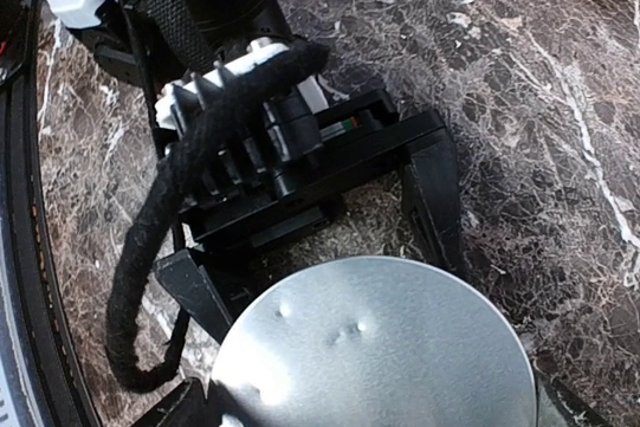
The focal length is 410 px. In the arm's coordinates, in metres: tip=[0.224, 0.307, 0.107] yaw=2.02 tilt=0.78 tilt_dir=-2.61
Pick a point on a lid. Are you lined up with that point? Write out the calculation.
Lid: at (373, 376)
Going straight down, the gripper lands at: (368, 405)
Gap right in the picture ≈ 0.002 m
Gap up in the picture ≈ 0.008 m
Picture right, in the arm's axes = (cos(yaw), sin(yaw)) = (cos(2.02), sin(2.02)) = (-0.434, 0.901)
Picture up, in the arm's axes = (-sin(yaw), cos(yaw)) = (-0.901, -0.434)
Move = gap right · picture right + gap up · picture up = 0.002 · (-0.434, 0.901) + 0.008 · (-0.901, -0.434) = (-0.008, -0.002) m
Goal = tip + move = (0.224, 0.307) + (-0.008, -0.002) = (0.216, 0.305) m
Distance to move = √((-0.008)² + (-0.002)²) = 0.008 m
Lined up (within 0.02 m)? 0.008 < 0.02, so yes
